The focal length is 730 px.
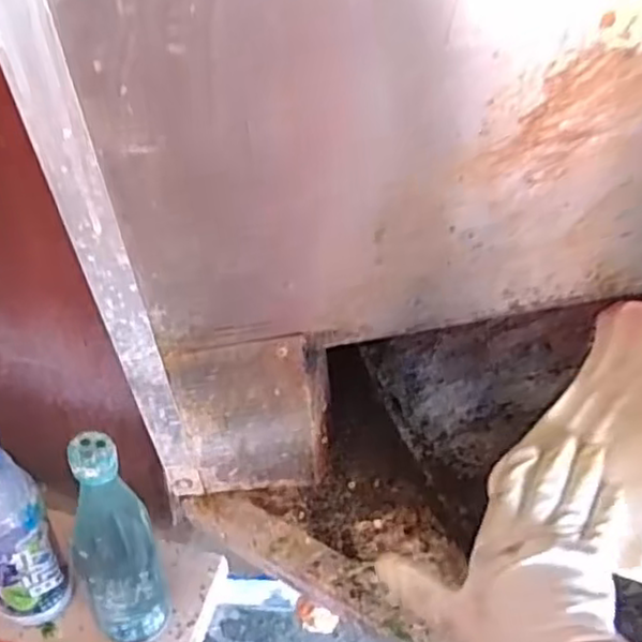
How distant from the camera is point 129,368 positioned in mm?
455

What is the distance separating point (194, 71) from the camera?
332 mm

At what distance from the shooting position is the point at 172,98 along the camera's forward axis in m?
0.339

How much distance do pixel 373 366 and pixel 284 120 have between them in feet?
0.854

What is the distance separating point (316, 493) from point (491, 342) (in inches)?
7.06

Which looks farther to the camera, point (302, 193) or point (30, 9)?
point (302, 193)

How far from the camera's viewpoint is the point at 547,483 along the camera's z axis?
19.19 inches

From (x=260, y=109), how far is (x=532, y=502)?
0.954 ft

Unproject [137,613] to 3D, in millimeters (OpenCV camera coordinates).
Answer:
(-147, 233, 542)

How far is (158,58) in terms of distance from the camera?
0.325 meters

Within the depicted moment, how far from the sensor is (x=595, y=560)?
17.26 inches

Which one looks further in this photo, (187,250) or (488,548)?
(488,548)

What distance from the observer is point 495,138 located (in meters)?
0.386

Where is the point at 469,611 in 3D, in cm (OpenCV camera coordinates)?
(8.7, 17.0, 41.4)

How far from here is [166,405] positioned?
49.2cm

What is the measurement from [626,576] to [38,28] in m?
0.438

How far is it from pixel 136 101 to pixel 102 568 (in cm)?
32.6

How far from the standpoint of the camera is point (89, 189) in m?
0.357

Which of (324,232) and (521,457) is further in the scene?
(521,457)

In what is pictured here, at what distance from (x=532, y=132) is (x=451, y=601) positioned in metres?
0.252

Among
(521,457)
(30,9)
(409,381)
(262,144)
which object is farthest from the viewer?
(409,381)

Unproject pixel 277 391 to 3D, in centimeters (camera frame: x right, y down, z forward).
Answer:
(-3.1, 5.0, 49.8)

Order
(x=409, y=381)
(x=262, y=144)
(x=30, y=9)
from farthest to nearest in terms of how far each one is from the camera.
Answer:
(x=409, y=381) > (x=262, y=144) > (x=30, y=9)
